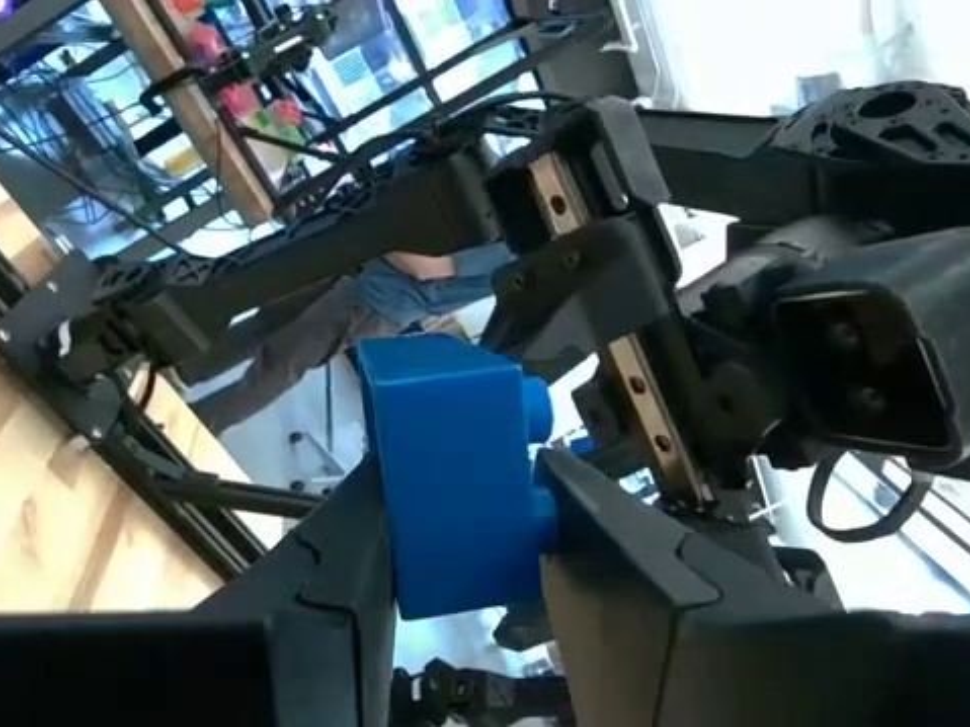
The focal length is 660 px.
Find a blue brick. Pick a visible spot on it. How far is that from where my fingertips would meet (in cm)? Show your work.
Where the fingertips would meet: pixel (474, 483), depth ≈ 11.0 cm
Blue brick: pixel (450, 474), depth ≈ 8.8 cm
Forward = object depth - fingertip depth = 8.8 - 11.0 = -2.2 cm
Right of the fingertips ≈ -0.5 cm
Down from the fingertips ≈ -0.5 cm
Distance = √(forward² + right² + down²) = √((-2.2)² + (-0.5)² + (-0.5)²) = 2.3 cm
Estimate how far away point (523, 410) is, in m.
0.09
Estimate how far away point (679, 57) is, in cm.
401.1
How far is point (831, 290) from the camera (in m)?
0.17
